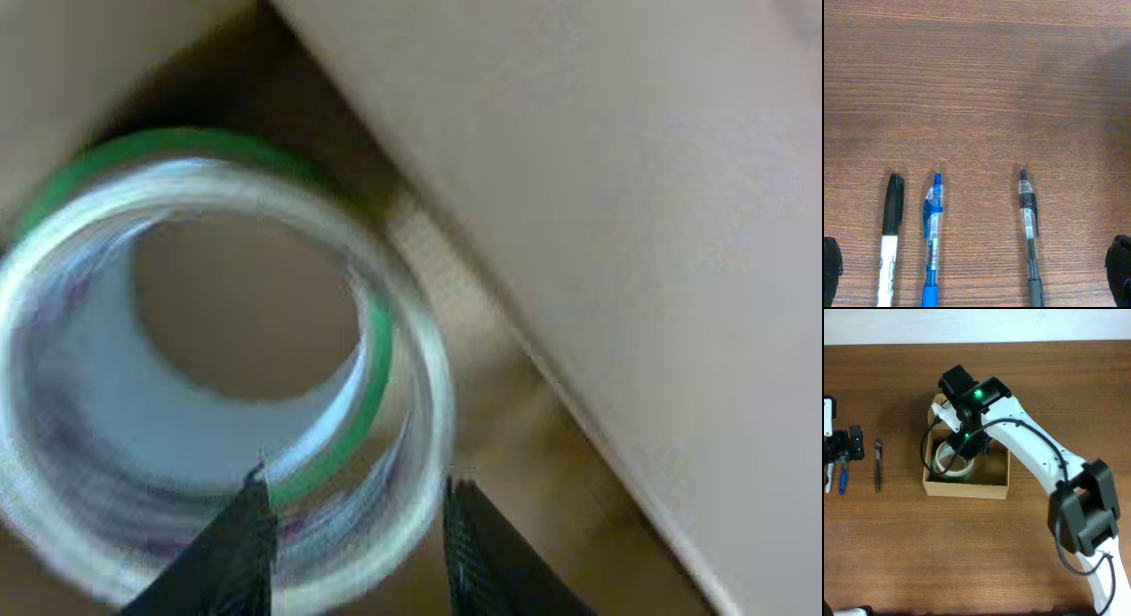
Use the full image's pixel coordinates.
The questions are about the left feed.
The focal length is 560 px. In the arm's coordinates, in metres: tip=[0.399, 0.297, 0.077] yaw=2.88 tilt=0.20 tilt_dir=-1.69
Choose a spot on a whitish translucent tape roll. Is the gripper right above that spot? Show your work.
Whitish translucent tape roll: pixel (75, 462)
Where the gripper would land: (366, 417)
Offset right in the picture ≈ -0.064 m
Offset up in the picture ≈ -0.007 m
Picture right, in the arm's axes = (cos(yaw), sin(yaw)) = (cos(2.88), sin(2.88)) = (-0.966, 0.259)
Picture up, in the arm's axes = (-sin(yaw), cos(yaw)) = (-0.259, -0.966)
Move = offset right · picture right + offset up · picture up = -0.064 · (-0.966, 0.259) + (-0.007) · (-0.259, -0.966) = (0.064, -0.010) m
Goal = tip + move = (0.399, 0.297) + (0.064, -0.010) = (0.463, 0.287) m
Length of the move = √(0.064² + (-0.010)²) = 0.065 m
Lined up (within 0.02 m)? 0.065 ≥ 0.02, so no
